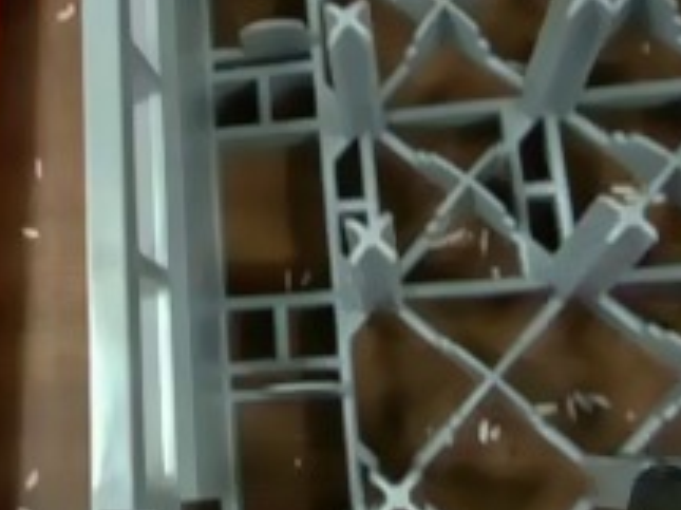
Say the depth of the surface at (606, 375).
around 30.5cm
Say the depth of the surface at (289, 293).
around 31.3cm
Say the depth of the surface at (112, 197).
around 22.2cm
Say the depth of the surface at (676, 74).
around 31.0cm
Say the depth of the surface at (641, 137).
around 29.1cm
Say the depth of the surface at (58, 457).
around 31.3cm
